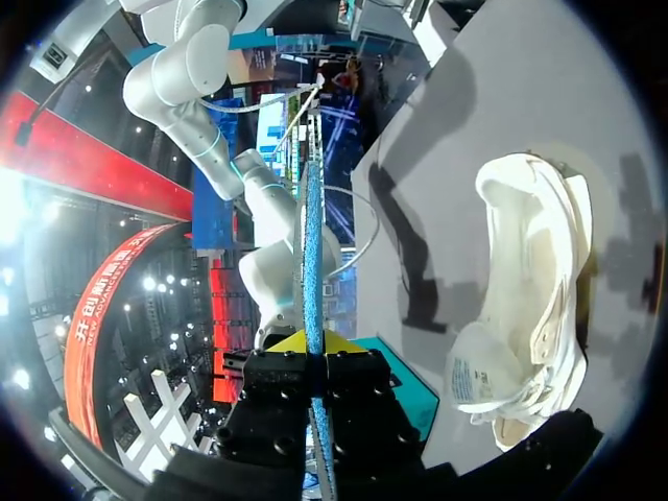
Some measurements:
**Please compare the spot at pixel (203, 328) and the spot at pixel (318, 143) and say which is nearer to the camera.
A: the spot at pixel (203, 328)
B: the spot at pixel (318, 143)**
B

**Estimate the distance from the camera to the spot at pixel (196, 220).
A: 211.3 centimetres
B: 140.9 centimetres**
A

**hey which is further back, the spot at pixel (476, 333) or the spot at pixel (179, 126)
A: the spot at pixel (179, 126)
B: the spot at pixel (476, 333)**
A

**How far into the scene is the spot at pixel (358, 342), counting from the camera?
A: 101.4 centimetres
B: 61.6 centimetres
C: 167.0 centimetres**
B

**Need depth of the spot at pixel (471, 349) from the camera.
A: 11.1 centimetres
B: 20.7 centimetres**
A

